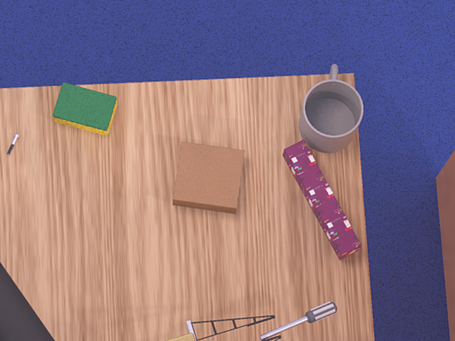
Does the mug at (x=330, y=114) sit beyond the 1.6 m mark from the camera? yes
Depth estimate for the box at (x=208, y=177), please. 2.39 m
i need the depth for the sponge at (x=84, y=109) 2.42 m
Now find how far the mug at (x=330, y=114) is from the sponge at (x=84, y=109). 0.39 m
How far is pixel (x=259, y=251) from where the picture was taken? 2.41 m
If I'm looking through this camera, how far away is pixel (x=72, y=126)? 2.44 m
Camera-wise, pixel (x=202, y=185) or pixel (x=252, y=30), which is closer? pixel (x=202, y=185)
